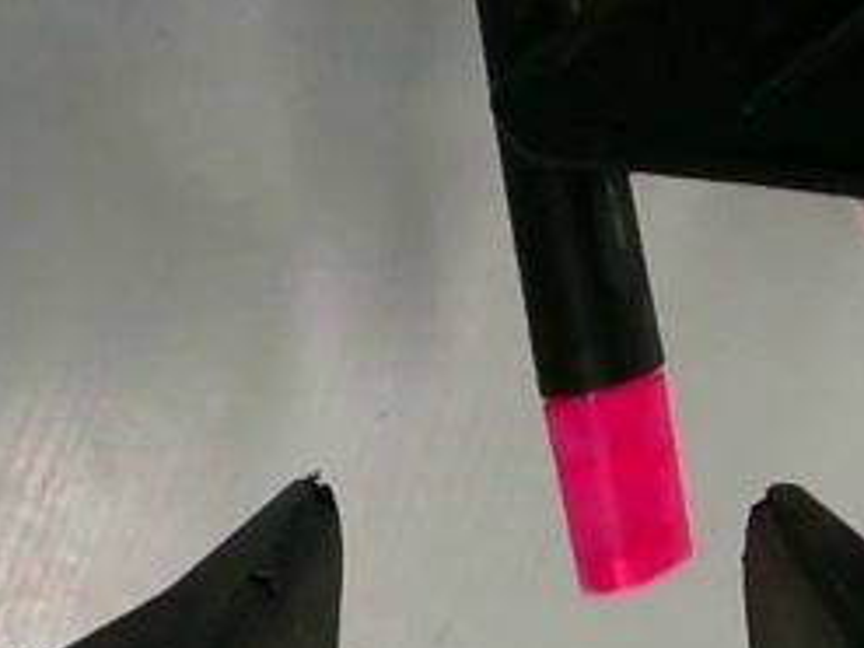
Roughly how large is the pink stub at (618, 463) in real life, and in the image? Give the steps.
Actual span ~ 3.0 cm
Opposite edges: (605, 395), (644, 587)
Span in pixels = sqrt((644 - 605)**2 + (587 - 395)**2) = 196 px
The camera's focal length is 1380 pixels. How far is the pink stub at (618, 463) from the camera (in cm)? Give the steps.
Depth = focal length * actual span / span in pixels = 1380 * 3.0 / 196 = 21.1 cm
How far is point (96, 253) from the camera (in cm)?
29.0
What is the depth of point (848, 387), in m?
0.371
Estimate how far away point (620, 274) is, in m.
0.205
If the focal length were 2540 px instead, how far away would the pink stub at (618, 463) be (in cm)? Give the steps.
Depth = focal length * actual span / span in pixels = 2540 * 3.0 / 196 = 38.9 cm
